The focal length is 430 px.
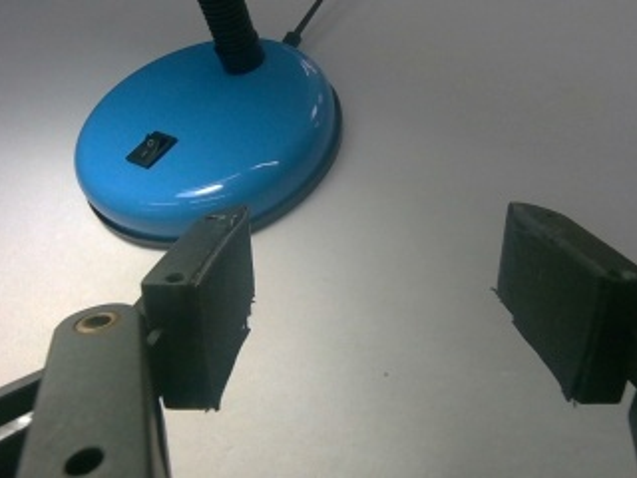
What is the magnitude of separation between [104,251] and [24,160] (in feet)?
0.344

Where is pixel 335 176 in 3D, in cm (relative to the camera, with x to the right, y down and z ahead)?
(0.9, -3.1, 21.3)

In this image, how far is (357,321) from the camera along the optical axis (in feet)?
0.551

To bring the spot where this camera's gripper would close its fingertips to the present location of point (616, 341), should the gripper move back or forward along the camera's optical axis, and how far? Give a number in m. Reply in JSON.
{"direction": "back", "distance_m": 0.043}

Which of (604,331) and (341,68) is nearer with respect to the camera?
(604,331)

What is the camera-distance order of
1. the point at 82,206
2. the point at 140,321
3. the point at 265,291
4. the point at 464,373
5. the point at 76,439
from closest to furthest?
the point at 76,439 → the point at 140,321 → the point at 464,373 → the point at 265,291 → the point at 82,206

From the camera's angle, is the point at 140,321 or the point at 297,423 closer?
the point at 140,321

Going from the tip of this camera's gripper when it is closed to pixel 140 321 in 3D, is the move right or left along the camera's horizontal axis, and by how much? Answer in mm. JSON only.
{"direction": "left", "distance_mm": 44}

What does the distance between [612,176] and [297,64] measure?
16.3cm

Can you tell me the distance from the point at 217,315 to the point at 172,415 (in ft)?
0.339

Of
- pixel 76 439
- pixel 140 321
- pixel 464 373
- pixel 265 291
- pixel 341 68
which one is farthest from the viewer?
pixel 341 68

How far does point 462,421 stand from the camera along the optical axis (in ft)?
0.458

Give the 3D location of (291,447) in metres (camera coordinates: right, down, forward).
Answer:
(-0.009, 0.070, 0.147)

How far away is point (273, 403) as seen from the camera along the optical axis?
15.6cm

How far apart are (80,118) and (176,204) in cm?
13.8

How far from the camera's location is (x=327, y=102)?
217 mm

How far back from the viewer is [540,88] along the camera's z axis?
222 millimetres

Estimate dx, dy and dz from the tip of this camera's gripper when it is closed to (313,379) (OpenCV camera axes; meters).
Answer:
(-0.018, 0.045, 0.047)

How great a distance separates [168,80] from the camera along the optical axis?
0.801ft

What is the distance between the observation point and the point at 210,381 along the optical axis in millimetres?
75

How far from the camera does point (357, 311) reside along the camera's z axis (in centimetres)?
17.0

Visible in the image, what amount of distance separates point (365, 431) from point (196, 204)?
4.59 inches

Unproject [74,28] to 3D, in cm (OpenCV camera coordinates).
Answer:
(-19.6, -17.0, 35.9)

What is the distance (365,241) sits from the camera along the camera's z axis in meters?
0.188

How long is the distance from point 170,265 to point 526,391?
124 millimetres

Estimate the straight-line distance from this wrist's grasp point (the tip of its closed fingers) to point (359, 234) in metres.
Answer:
0.080
